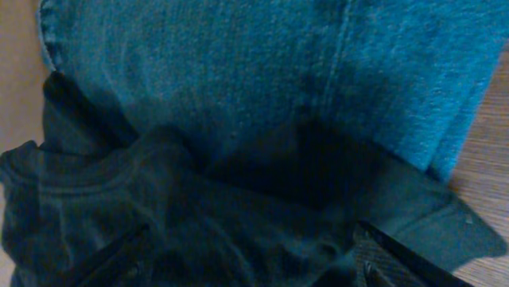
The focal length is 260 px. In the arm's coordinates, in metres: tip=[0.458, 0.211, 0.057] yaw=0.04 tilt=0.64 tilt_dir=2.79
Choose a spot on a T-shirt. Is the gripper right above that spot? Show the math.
T-shirt: at (267, 229)
Where the gripper would land: (252, 235)
Offset right in the image ~ 0.009 m
Offset up in the image ~ 0.008 m
Image right, in the arm's axes = (cos(yaw), sin(yaw)) = (cos(0.04), sin(0.04)) = (0.999, 0.040)
Image up, in the arm's axes = (-sin(yaw), cos(yaw)) = (-0.040, 0.999)
Move = offset right * image right + offset up * image up = 0.009 * (0.999, 0.040) + 0.008 * (-0.040, 0.999) = (0.009, 0.008) m
New position = tip + move = (0.458, 0.211) + (0.009, 0.008) = (0.467, 0.219) m
Length of the move = sqrt(0.009**2 + 0.008**2) = 0.012 m
Lined up (within 0.02 m)? 0.012 < 0.02, so yes
